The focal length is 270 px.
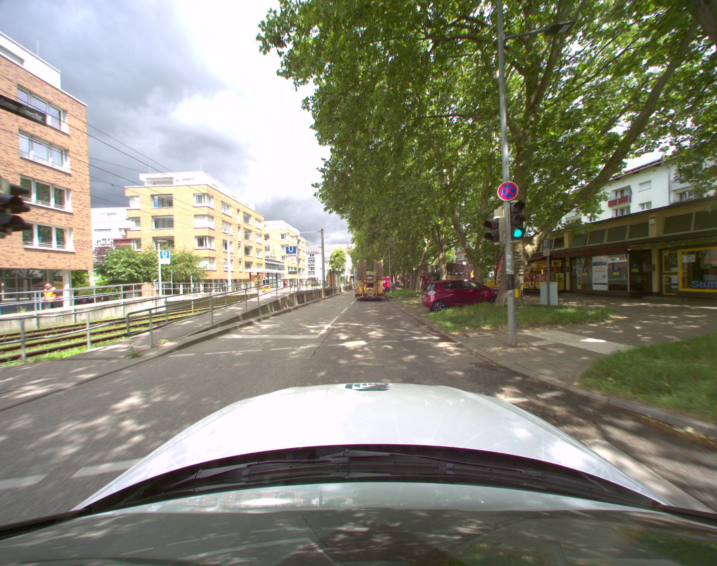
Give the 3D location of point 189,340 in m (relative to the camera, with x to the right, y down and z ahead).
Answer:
(-4.46, 1.50, 6.86)

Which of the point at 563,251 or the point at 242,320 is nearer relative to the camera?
the point at 242,320

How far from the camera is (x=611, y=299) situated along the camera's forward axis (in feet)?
41.5

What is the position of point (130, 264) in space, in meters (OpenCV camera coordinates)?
(-20.05, -1.41, 23.07)

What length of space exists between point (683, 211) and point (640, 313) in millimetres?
7091

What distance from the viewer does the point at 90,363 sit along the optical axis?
17.3 feet

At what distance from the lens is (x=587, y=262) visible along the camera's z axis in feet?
51.2

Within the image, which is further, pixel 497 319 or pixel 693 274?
pixel 693 274

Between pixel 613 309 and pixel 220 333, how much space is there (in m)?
13.2

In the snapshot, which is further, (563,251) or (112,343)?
(563,251)

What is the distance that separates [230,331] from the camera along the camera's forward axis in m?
8.76

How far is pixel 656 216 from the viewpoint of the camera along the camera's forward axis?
12246 millimetres

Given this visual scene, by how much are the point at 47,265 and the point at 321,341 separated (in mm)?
22444

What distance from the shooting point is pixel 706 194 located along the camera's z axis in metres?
11.6

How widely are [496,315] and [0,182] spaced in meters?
10.8

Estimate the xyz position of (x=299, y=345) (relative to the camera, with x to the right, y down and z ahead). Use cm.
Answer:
(-161, 162, 682)

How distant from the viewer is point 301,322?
1068cm

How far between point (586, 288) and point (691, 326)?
1049cm

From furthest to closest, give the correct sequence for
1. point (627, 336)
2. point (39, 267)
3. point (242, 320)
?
point (39, 267) → point (242, 320) → point (627, 336)

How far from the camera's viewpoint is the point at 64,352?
6.51m

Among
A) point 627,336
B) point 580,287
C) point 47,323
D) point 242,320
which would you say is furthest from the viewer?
point 580,287

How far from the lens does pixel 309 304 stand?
19219mm

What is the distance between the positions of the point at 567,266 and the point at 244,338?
18785 mm
